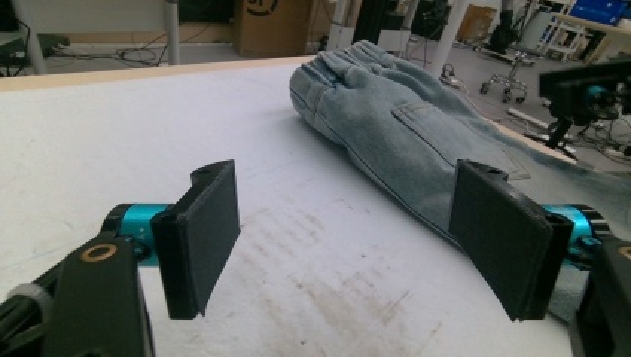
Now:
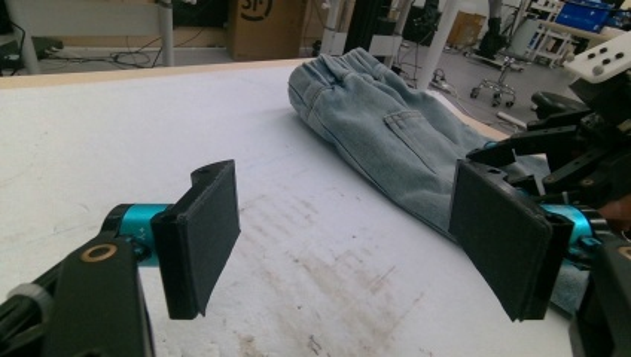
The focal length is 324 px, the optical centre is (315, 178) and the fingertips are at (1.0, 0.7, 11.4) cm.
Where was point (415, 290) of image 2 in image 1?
[432, 320]
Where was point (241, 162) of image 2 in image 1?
[242, 171]
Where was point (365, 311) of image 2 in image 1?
[376, 346]
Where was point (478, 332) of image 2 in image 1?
out of view
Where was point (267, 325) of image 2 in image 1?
out of view
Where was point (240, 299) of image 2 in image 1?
[236, 334]
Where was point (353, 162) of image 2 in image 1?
[364, 167]
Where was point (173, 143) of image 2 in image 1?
[169, 149]
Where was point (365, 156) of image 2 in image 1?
[376, 158]
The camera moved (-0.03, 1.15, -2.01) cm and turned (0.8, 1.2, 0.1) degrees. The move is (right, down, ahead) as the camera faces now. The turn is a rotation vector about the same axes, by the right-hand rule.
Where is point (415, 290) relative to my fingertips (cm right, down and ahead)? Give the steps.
Match in image 1: (432, 320)
Lens distortion: small
Without the rotation = (432, 320) rotated by (-0.8, -1.2, -0.1) degrees = (425, 324)
Shift in y = 324 - 290 = 34 px
Pixels from centre = 324 - 178 = 146 px
Depth = (focal length · move down - pixels from centre · move ahead) / shift = (324 · 1.15 - 146 · (-2.01)) / 34 = (372.6 - (-293.46)) / 34 = 666.06 / 34 = 19.6 cm
Right of the camera = (x - centre x) · depth / focal length = (415 - 315) · 19.6 / 324 = 6.0 cm
Down from the camera = (y - centre y) · depth / focal length = (290 - 178) · 19.6 / 324 = 6.8 cm
Offset = (right, down, depth) - fingertips = (6.0, 6.8, 19.6) - (1.0, 0.7, 11.4) = (5.0, 6.1, 8.2) cm
Between the fingers? no
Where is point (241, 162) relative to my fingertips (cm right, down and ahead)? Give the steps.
Match in image 1: (242, 171)
Lens distortion: small
Without the rotation = (242, 171) rotated by (-0.8, -1.2, -0.1) degrees = (235, 176)
Shift in y = 176 - 162 = 14 px
Pixels from centre = 176 - 178 = -2 px
Depth = (focal length · move down - pixels from centre · move ahead) / shift = (324 · 1.15 - (-2) · (-2.01)) / 14 = (372.6 - 4.02) / 14 = 368.58 / 14 = 26.3 cm
Right of the camera = (x - centre x) · depth / focal length = (241 - 315) · 26.3 / 324 = -6.0 cm
Down from the camera = (y - centre y) · depth / focal length = (162 - 178) · 26.3 / 324 = -1.3 cm
Offset = (right, down, depth) - fingertips = (-6.0, -1.3, 26.3) - (1.0, 0.7, 11.4) = (-7.0, -2.0, 14.9) cm
Between the fingers? no
